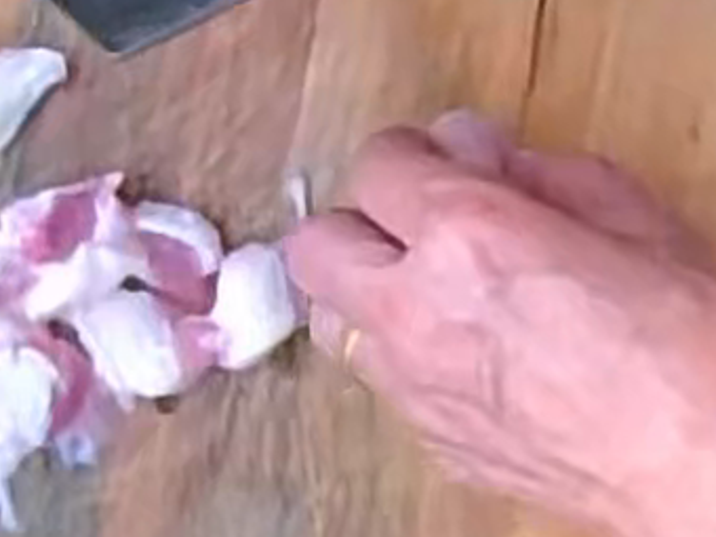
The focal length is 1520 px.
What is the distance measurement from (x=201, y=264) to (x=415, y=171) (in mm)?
86

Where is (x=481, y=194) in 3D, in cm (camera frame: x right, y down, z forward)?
(2.6, -1.5, 32.0)

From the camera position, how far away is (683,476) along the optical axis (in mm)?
301

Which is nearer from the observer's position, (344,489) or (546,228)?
(546,228)

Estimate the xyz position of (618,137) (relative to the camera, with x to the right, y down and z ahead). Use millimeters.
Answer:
(69, -35, 409)

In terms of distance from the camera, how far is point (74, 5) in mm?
315

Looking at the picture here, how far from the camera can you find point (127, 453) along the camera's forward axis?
401 millimetres

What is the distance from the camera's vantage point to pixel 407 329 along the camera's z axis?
1.066 ft

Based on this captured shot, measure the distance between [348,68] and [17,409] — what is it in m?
0.128

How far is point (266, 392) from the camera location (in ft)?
1.318

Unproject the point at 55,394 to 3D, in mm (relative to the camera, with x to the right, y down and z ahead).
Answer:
(-77, 32, 384)

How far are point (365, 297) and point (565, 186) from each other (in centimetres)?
5.7

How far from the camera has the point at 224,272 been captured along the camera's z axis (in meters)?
0.397

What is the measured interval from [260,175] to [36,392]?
8.4 centimetres

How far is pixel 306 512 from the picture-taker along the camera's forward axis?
0.396 m

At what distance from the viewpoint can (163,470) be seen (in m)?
0.400

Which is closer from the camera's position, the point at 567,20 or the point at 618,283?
the point at 618,283

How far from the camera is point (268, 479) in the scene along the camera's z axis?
15.71 inches

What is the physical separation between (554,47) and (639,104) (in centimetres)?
2.8

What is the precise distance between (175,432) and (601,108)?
0.468 ft

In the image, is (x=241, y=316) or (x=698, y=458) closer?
(x=698, y=458)
